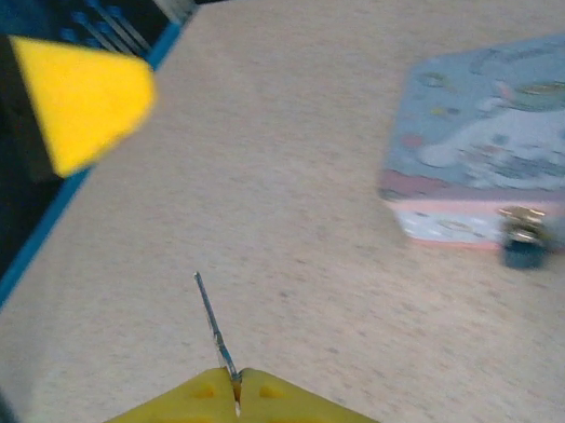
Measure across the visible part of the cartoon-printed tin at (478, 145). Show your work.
Real span ≈ 14.1 cm
Opposite edges: (478, 50), (478, 245)
Apparent span = 245 - 50 = 195 px
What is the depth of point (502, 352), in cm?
27.8
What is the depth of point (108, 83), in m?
0.165
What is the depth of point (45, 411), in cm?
49.9
